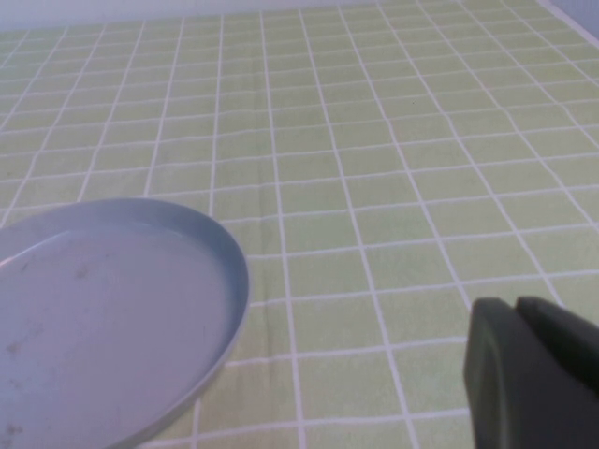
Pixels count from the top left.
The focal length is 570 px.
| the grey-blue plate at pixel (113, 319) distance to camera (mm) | 328 |
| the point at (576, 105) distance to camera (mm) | 496 |
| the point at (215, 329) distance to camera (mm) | 317 |
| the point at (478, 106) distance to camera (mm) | 506 |
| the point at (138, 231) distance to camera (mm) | 387 |
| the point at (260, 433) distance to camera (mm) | 268 |
